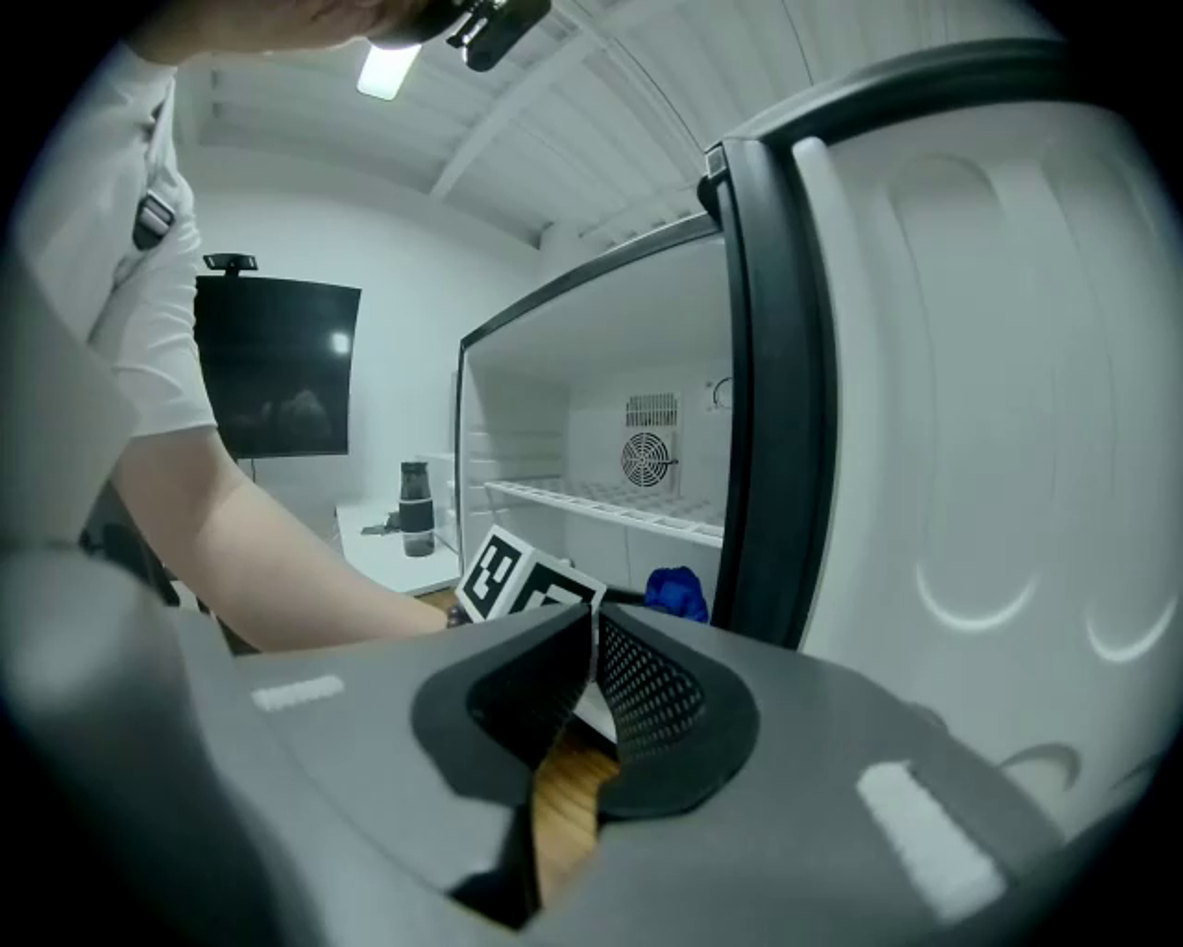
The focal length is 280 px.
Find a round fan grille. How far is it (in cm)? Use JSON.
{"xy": [647, 459], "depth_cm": 40.7}
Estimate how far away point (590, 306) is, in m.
0.236
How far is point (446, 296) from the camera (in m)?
1.537
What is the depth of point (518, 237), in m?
1.876
